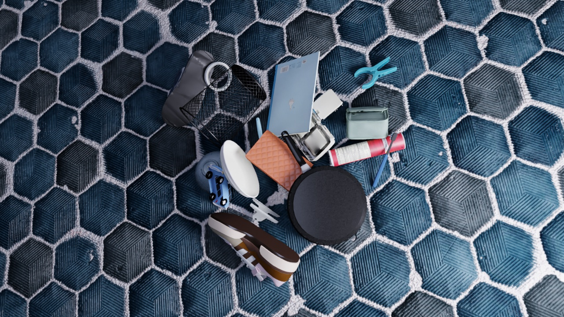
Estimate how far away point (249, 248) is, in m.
1.091
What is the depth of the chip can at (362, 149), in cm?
117.6
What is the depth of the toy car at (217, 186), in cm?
118.6
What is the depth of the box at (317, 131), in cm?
118.3
